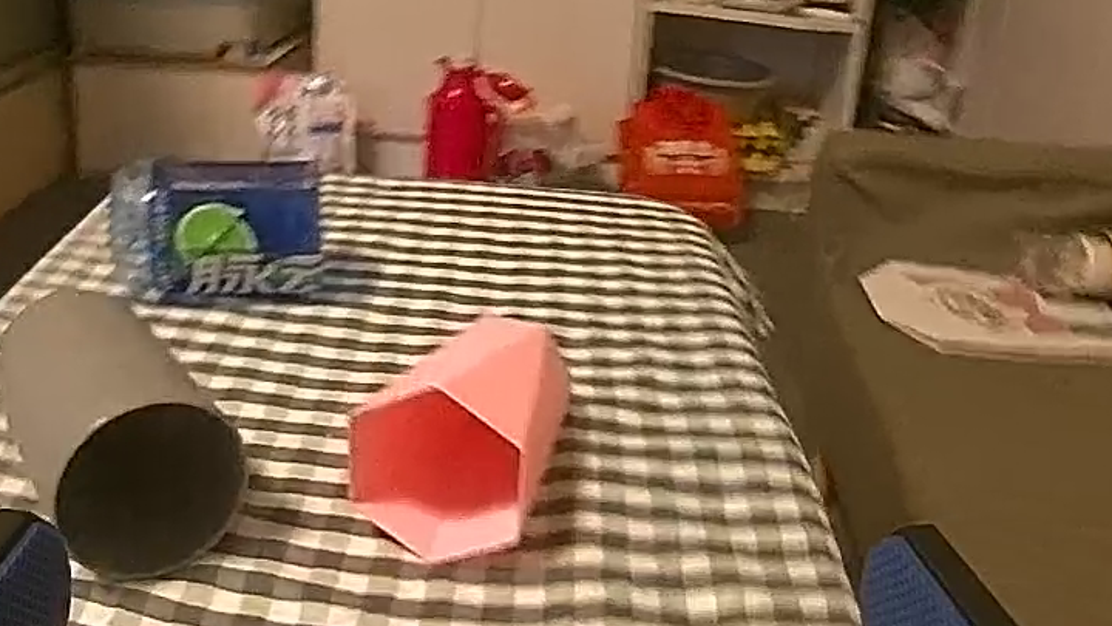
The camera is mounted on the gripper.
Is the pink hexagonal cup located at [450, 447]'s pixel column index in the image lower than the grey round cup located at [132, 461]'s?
no

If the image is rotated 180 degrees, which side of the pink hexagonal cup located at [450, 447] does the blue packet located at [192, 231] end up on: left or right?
right

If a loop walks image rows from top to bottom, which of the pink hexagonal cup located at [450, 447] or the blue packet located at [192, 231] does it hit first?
the blue packet

